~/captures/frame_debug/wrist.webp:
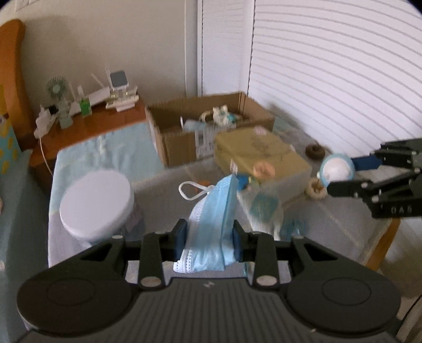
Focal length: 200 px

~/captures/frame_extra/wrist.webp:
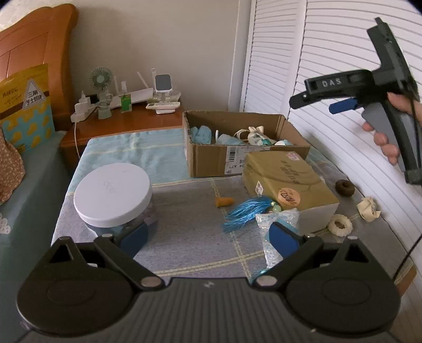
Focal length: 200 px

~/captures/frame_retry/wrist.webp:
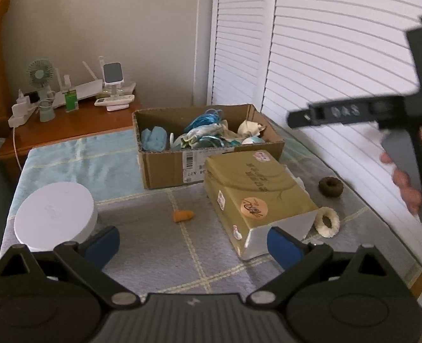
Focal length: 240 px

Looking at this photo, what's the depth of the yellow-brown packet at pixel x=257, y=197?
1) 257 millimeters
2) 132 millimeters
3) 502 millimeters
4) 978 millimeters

1

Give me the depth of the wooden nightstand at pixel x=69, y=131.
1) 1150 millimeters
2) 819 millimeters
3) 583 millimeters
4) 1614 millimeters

3

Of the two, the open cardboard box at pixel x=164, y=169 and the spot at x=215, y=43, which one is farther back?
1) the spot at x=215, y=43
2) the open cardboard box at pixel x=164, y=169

1

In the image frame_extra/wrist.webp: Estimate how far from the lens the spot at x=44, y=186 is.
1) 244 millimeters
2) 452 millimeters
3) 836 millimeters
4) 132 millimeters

2

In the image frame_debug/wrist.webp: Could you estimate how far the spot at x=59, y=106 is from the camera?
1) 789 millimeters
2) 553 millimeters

2

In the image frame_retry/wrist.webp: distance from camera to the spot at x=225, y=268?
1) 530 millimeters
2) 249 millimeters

2

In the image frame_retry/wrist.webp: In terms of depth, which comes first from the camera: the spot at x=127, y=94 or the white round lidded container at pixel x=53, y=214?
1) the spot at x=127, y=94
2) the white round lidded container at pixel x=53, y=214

2

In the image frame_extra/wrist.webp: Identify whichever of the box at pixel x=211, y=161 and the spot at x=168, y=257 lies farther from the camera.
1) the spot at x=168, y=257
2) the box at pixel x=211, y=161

2

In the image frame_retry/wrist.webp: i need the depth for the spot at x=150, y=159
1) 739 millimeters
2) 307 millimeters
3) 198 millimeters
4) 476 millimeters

2

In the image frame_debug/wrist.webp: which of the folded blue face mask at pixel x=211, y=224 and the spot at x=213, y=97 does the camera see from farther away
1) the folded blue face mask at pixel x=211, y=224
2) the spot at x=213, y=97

2

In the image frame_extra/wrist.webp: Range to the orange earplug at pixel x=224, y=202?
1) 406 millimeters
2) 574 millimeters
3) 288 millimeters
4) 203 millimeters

3

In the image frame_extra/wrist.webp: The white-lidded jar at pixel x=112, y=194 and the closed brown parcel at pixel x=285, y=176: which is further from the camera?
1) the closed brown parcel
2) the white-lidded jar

1

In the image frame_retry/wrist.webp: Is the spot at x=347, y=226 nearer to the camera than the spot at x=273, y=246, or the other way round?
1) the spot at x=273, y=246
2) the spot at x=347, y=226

1

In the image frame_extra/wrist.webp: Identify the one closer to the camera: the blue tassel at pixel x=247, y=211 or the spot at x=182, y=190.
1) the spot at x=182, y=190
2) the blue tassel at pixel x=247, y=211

2

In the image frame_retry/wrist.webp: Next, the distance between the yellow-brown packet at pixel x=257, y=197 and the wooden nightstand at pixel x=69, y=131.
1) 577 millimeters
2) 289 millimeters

1

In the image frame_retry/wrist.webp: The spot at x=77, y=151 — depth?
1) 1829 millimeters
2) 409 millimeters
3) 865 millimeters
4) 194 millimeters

2

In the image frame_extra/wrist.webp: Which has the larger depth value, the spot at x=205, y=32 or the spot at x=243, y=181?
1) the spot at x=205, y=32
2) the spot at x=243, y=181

1

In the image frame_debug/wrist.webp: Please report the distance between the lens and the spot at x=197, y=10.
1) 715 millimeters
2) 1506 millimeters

1

